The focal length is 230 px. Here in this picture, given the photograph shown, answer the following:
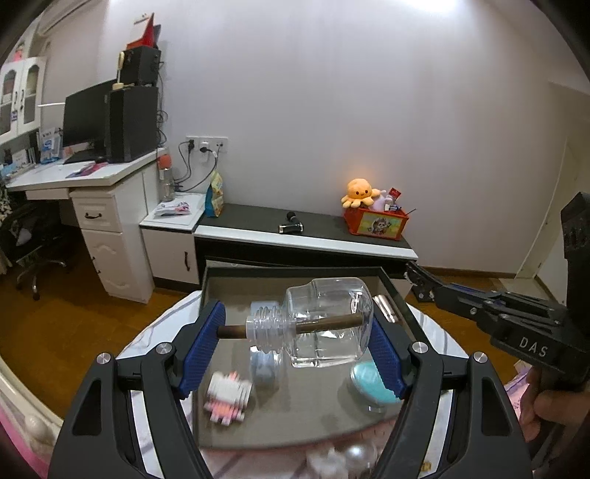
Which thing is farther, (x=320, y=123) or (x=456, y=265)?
(x=456, y=265)

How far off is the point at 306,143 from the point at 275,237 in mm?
543

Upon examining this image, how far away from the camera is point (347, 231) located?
122.7cm

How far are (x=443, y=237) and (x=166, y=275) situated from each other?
196.5 centimetres

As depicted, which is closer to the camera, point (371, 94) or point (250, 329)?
point (250, 329)

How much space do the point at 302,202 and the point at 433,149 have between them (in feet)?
3.05

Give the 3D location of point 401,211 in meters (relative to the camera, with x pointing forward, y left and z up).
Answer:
(1.226, -0.661, 0.183)

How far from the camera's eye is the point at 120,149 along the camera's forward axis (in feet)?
2.55

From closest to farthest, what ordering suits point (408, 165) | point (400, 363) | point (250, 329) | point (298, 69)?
1. point (400, 363)
2. point (250, 329)
3. point (298, 69)
4. point (408, 165)

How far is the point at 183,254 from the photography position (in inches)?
41.34

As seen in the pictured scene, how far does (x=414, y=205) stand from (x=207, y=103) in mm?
1426

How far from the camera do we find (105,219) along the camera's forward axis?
29.30 inches

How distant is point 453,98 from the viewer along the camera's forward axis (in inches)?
36.89

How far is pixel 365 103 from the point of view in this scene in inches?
40.08

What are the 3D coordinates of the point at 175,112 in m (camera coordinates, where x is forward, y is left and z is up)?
(1.001, 0.638, 0.724)

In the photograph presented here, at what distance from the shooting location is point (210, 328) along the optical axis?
93mm

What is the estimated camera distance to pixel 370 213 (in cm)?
114.6

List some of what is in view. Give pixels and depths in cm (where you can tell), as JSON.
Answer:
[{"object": "clear glass bottle", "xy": [325, 321]}, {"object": "dark-rimmed box", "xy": [295, 271], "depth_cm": 33.1}]
